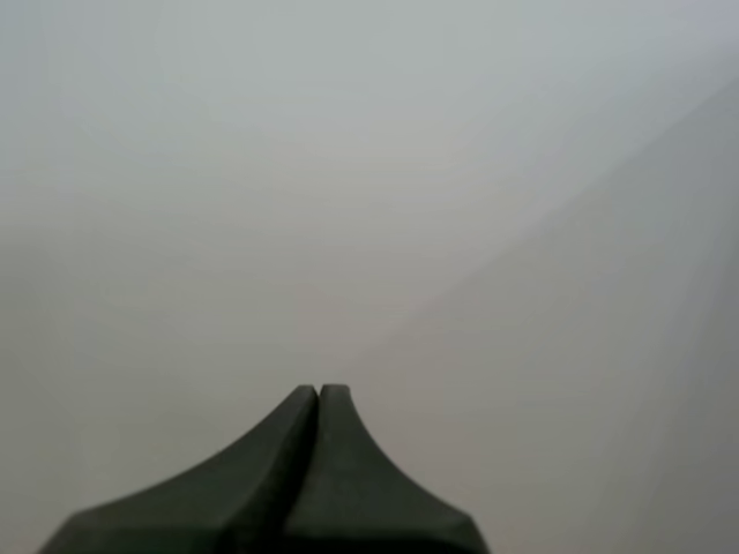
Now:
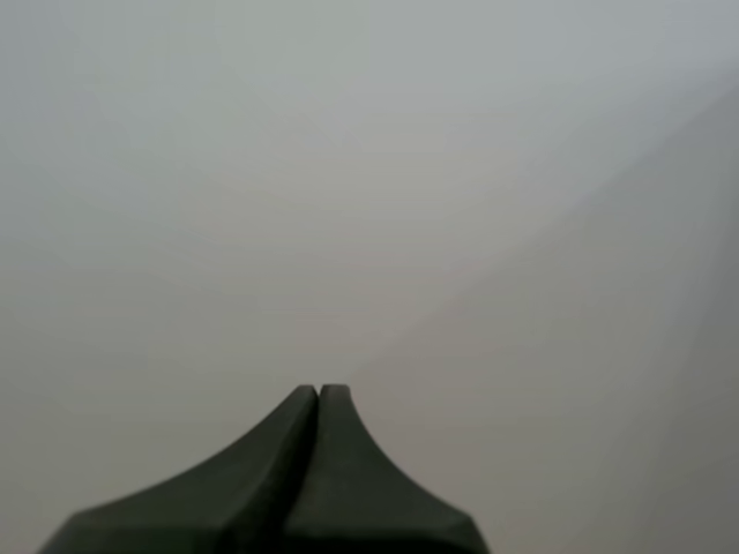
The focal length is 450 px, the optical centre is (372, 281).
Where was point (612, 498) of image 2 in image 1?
[618, 482]
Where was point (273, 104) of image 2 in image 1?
[276, 82]
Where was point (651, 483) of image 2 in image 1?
[658, 468]
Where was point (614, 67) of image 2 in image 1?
[629, 43]
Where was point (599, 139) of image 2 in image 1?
[612, 118]
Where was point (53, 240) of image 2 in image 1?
[55, 222]
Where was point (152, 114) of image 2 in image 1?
[153, 93]
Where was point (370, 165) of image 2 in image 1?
[375, 145]
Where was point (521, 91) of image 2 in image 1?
[532, 69]
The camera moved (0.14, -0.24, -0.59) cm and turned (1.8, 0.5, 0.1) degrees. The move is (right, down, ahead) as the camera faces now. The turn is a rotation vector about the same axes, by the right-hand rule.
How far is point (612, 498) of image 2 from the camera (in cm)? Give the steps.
Same point in image 1: (618, 482)
Lens distortion: small
Corrected for the turn = (618, 482) rotated by (-1.8, -0.5, -0.1) degrees = (617, 498)
Disparity in x = 617 - 612 = 5 px, too small to triangulate
Depth ≈ 42.8 cm
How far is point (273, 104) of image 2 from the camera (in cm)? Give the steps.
Same point in image 1: (276, 82)
Lens distortion: small
Corrected for the turn = (276, 82) rotated by (-1.8, -0.5, -0.1) degrees = (273, 98)
Disparity in y = 98 - 104 = -6 px, too small to triangulate
Depth ≈ 39.6 cm
